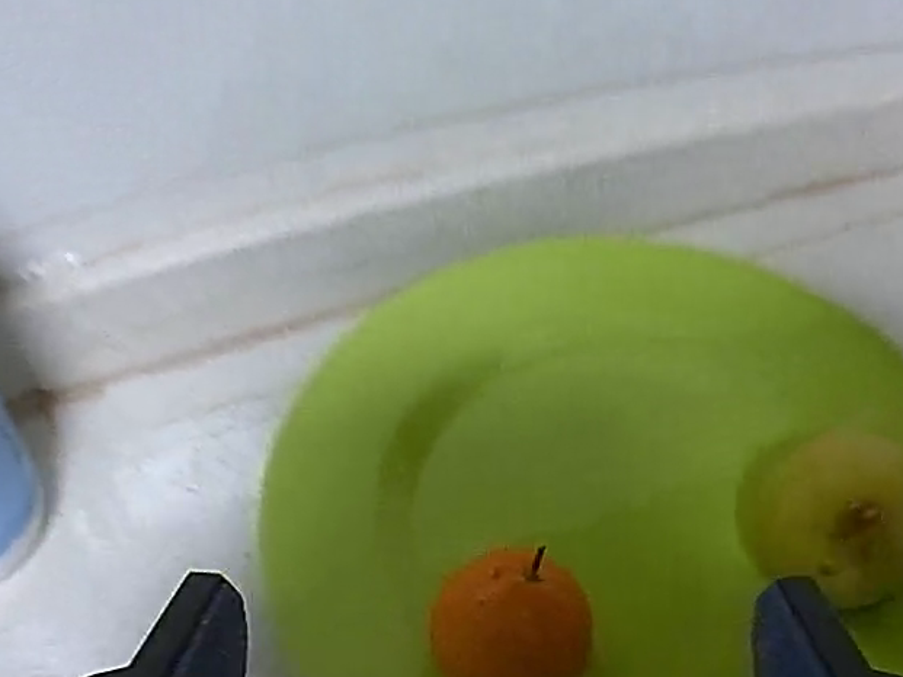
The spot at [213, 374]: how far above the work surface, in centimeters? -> about 0.0 centimetres
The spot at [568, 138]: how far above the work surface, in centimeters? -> about 4.9 centimetres
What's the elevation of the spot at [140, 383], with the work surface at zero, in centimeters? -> about 0.0 centimetres
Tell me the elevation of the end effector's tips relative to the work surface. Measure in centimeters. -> about 10.9 centimetres
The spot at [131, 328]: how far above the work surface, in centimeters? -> about 2.0 centimetres
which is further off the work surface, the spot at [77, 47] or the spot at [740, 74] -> the spot at [77, 47]
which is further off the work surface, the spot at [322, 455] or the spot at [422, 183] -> the spot at [422, 183]
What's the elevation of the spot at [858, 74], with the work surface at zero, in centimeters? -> about 5.3 centimetres
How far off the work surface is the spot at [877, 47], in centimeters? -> about 6.3 centimetres
